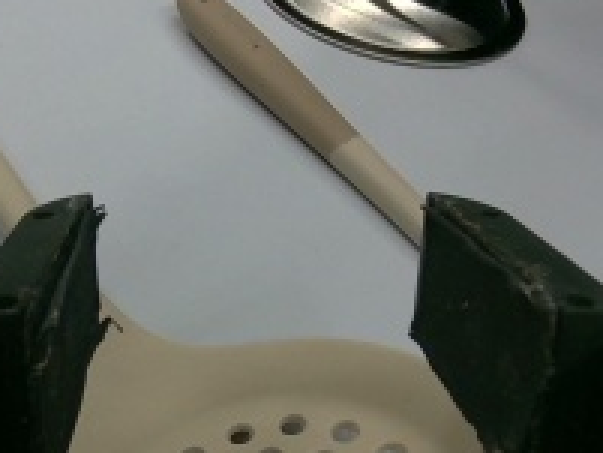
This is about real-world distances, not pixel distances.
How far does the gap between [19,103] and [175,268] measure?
0.095m

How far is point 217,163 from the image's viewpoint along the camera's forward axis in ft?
0.767

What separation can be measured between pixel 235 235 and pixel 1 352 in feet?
0.491

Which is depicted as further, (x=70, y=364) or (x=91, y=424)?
(x=91, y=424)

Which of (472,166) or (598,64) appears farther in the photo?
(598,64)

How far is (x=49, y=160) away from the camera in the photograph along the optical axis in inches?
8.44

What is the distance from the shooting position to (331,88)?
282 mm

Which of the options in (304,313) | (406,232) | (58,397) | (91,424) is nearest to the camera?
(58,397)

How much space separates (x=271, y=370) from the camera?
0.555 feet

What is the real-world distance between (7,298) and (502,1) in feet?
1.140

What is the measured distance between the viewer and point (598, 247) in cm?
25.2

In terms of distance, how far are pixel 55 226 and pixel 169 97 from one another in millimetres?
182

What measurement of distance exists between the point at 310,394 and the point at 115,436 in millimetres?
48

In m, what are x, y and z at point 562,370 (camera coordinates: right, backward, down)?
(0.026, -0.072, 0.015)

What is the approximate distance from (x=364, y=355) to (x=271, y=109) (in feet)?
0.400

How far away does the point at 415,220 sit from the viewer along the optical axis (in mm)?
230

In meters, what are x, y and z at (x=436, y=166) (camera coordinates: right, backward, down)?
(0.051, -0.261, -0.024)

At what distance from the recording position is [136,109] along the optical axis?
244 millimetres

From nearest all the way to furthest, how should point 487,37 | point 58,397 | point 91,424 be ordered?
point 58,397
point 91,424
point 487,37

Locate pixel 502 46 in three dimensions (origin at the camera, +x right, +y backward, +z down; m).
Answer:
(0.097, -0.331, -0.089)

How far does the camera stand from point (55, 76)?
246mm

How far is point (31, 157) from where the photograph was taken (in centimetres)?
21.3

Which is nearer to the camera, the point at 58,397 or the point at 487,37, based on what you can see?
the point at 58,397
